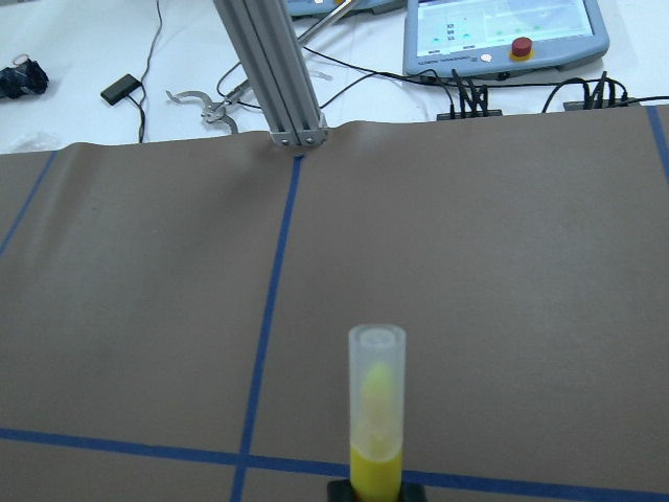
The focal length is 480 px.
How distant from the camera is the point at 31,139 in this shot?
964mm

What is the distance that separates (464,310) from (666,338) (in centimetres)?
16.4

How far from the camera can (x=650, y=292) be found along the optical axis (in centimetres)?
42.2

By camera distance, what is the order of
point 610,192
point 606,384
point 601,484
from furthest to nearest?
point 610,192, point 606,384, point 601,484

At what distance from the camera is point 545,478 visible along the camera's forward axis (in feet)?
1.195

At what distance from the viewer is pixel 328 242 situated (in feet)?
1.736

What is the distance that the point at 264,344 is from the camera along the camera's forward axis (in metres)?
0.480

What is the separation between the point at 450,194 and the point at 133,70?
80.3cm

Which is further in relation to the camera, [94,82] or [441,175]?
[94,82]

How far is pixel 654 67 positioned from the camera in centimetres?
69.9

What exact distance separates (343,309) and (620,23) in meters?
0.673

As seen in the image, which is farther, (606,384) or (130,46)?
(130,46)

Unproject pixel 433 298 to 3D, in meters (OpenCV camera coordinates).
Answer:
(0.095, 0.048, 0.465)

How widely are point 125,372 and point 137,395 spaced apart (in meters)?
0.032

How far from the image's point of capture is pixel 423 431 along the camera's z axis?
40.2 cm

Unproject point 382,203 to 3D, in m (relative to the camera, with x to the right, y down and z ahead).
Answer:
(0.053, -0.051, 0.542)

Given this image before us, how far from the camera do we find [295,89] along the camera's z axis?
545 mm

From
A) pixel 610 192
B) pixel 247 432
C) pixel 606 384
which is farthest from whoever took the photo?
pixel 610 192

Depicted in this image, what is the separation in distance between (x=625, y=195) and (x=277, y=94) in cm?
38.3

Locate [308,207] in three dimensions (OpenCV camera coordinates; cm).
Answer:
(-3.0, -4.8, 56.2)

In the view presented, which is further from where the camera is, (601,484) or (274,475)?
(274,475)

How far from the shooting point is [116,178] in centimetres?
67.0

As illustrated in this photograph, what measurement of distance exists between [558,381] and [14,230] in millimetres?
691
